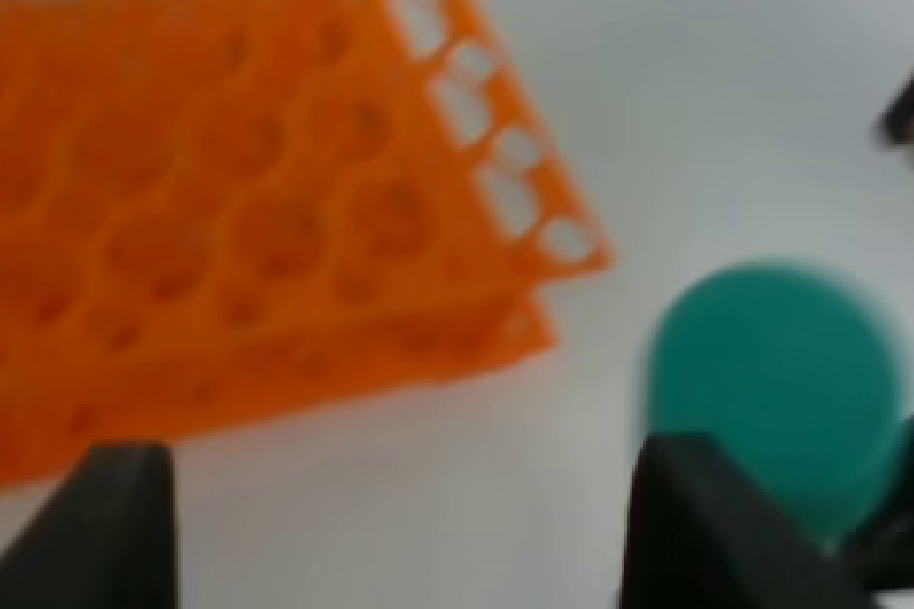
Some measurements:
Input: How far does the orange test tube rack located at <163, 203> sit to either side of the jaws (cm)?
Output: left 5.6 cm
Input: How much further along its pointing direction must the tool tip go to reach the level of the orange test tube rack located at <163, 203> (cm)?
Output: approximately 29.6 cm
